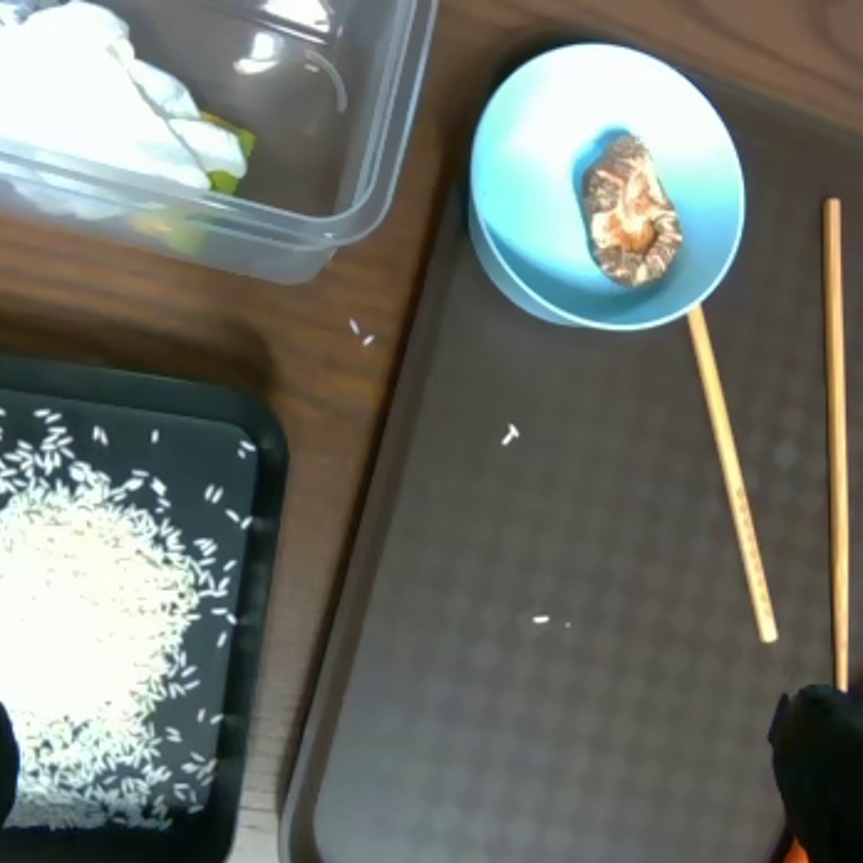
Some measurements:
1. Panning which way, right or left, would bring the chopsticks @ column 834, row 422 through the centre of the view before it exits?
right
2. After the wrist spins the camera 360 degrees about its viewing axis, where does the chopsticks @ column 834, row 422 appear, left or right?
right
